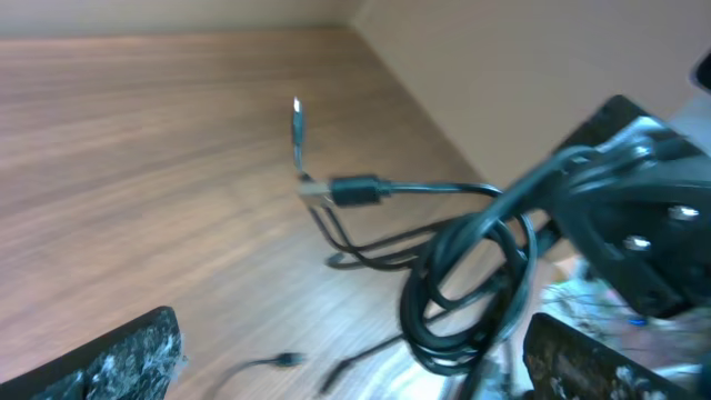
<question>Is the spot at pixel <22, 30> nearer to the camera than the spot at pixel <76, 189>, or the other way round?</question>
<answer>spot at pixel <76, 189></answer>
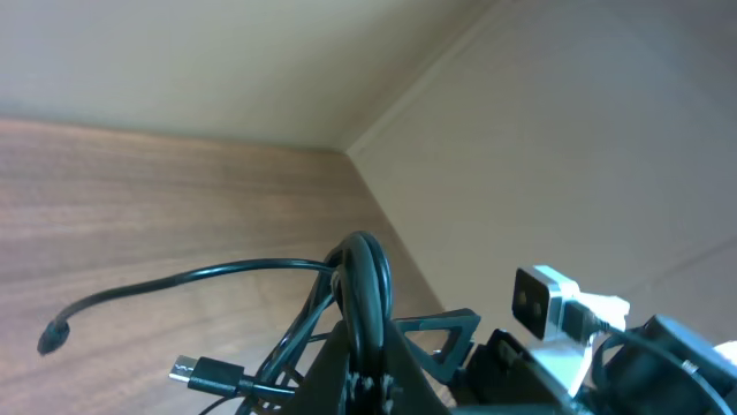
<question>Is the spot at pixel <91, 137> nearer to the camera than the spot at pixel <415, 85>, or the other way round?</question>
<answer>spot at pixel <91, 137></answer>
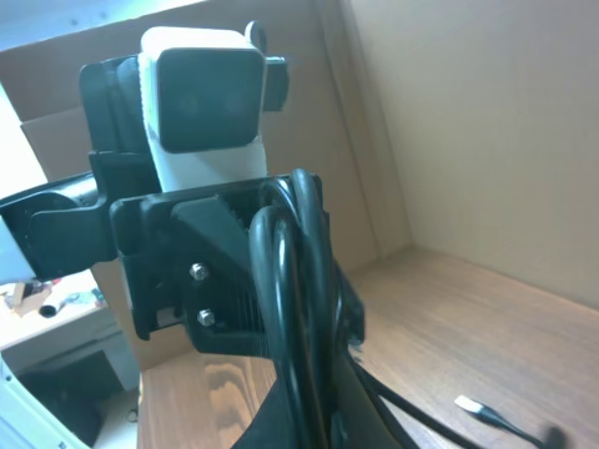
<question>Is the spot at pixel <583, 384> nearer to the camera than the spot at pixel <454, 53>, or the other way round?</question>
<answer>spot at pixel <583, 384></answer>
